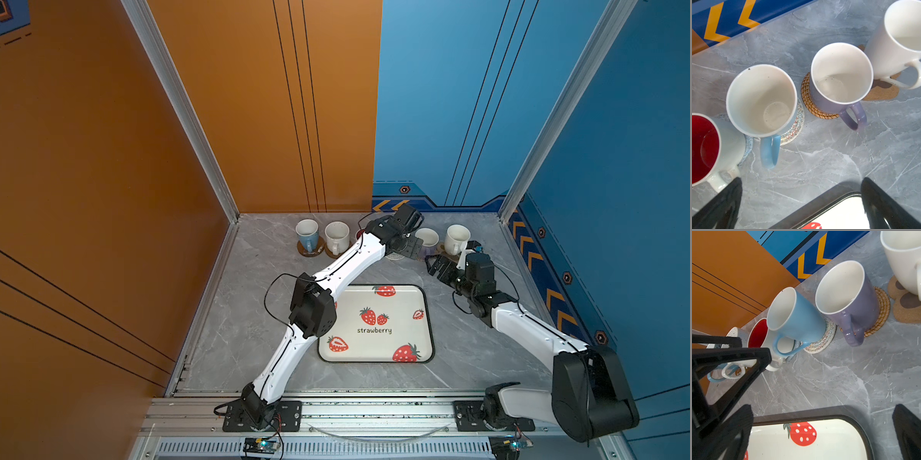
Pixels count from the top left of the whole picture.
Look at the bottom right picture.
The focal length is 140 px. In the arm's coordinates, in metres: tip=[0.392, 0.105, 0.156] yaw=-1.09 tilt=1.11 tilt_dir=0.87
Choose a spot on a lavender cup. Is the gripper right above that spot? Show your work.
Lavender cup: pixel (848, 291)
Where the gripper would land: (884, 412)
Offset right in the picture ≈ -0.014 m
Offset up in the picture ≈ 0.187 m
Picture right, in the arm's axes = (cos(yaw), sin(yaw)) = (cos(-1.09), sin(-1.09)) = (0.462, -0.887)
Picture up, in the arm's axes = (-sin(yaw), cos(yaw)) = (0.887, 0.462)
Move = offset right × picture right + offset up × picture up = -0.014 × (0.462, -0.887) + 0.187 × (0.887, 0.462) = (0.159, 0.099) m
New position = tip + move = (0.392, 0.105) + (0.159, 0.099) = (0.551, 0.204) m
Distance to move = √(0.159² + 0.099²) = 0.187 m
Lined up (within 0.02 m)? 0.187 ≥ 0.02, so no
